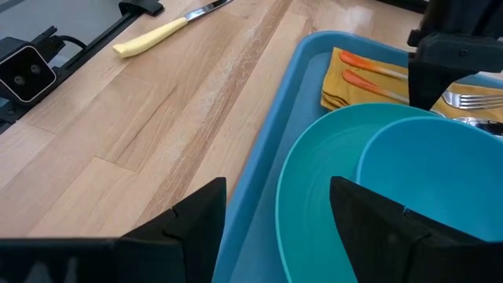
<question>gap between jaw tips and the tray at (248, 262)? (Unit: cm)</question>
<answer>~11.9 centimetres</answer>
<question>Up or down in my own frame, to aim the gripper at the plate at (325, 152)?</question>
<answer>down</answer>
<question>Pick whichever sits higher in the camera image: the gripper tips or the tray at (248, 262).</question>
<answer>the gripper tips</answer>
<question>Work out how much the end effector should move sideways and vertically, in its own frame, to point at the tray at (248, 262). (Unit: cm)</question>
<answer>1.4 centimetres left, 10.2 centimetres down</answer>
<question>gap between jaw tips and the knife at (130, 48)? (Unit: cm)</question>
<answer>~28.7 centimetres</answer>
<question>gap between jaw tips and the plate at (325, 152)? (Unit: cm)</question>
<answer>~14.5 centimetres</answer>
